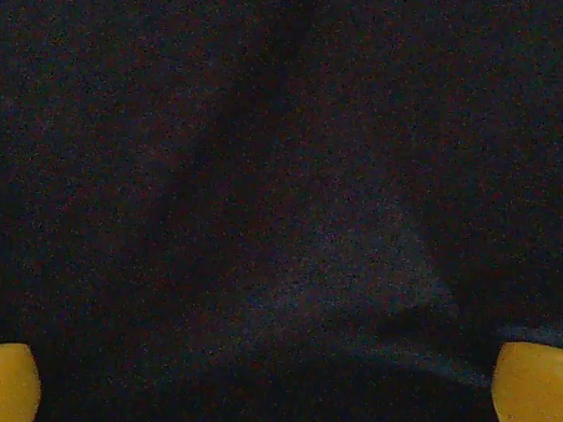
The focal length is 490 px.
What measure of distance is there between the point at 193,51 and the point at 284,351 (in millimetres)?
61

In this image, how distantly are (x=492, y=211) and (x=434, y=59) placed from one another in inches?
1.25

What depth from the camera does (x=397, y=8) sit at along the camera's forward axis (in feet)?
0.29

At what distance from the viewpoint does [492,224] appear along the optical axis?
0.10 metres

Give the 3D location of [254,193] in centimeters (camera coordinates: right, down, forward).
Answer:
(-0.5, -0.3, 9.3)

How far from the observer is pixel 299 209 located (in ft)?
0.31

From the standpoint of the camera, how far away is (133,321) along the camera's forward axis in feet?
0.32

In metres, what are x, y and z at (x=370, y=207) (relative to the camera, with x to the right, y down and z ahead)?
(0.017, -0.001, 0.096)

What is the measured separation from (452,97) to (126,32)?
6.1cm

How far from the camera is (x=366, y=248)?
0.10 meters

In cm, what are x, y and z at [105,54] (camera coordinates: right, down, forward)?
(-3.2, -2.8, 8.5)

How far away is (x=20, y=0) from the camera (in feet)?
0.27

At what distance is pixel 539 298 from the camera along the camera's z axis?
0.10m

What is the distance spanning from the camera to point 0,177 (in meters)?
0.09

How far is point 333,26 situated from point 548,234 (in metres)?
0.06

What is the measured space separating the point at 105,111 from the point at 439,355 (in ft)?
0.27

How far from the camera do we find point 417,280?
0.323ft

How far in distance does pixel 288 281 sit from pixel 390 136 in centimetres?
3.4
